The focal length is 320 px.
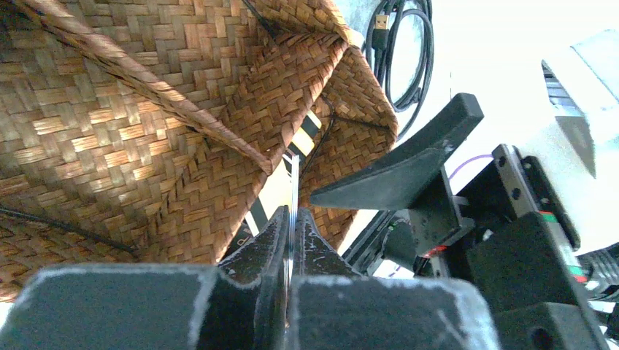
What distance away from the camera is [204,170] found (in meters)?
0.213

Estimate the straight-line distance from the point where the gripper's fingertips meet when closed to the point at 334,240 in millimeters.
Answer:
120

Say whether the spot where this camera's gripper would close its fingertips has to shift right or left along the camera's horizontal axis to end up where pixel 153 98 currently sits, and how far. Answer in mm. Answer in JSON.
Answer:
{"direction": "left", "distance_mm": 79}

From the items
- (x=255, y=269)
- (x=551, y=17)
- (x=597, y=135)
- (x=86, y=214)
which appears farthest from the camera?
(x=551, y=17)

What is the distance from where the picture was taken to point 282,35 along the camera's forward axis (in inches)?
9.10

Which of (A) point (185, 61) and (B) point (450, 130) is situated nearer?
(B) point (450, 130)

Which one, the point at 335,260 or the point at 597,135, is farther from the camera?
the point at 597,135

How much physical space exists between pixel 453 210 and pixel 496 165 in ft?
0.117

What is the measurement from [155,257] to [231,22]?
0.165 meters

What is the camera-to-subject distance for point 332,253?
90 millimetres

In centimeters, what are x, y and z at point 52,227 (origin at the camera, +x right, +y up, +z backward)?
(-14.7, -2.9, -17.8)

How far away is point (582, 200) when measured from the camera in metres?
0.130

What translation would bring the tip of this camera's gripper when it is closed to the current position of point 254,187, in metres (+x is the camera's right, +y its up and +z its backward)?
(-0.024, 0.012, -0.029)

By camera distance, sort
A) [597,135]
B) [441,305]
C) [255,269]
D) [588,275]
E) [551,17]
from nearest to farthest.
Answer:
[441,305] → [255,269] → [597,135] → [588,275] → [551,17]

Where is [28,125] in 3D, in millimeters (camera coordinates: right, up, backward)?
(-142, 26, -158)

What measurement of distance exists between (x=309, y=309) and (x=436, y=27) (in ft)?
1.575

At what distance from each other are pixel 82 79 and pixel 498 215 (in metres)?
0.238

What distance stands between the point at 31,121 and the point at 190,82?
88mm

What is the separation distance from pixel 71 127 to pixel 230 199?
9.4 centimetres

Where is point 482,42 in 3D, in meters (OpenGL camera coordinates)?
(0.271, 0.209, -0.484)

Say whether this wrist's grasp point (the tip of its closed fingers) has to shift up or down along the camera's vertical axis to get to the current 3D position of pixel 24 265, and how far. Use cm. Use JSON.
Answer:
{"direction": "down", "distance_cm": 2.0}

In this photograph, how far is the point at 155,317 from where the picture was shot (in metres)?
0.031

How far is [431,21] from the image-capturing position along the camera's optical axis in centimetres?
38.6

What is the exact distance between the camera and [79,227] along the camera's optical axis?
7.37 inches

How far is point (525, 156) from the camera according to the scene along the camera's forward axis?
0.158 m

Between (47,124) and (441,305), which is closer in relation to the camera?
(441,305)

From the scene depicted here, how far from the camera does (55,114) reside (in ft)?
0.538
